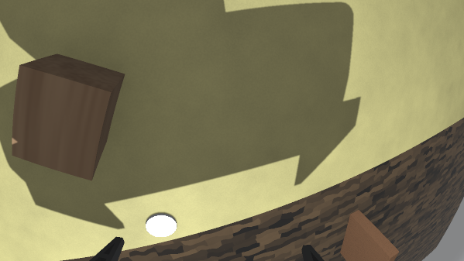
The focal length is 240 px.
Vertical misalignment, gripper frame, to the surface at x=175, y=29: how much and which way?
A. down 4 inches
B. up 4 inches
Answer:
B
Is the block located at x=63, y=113 leftwards compared to the claw?
A. No
B. Yes
Answer:
B
What left-right and up-down translation of the end effector aligns it with the surface at x=249, y=59, leaving depth alone?
A. right 1 inch, then up 4 inches
B. right 1 inch, then down 4 inches
Answer:
A
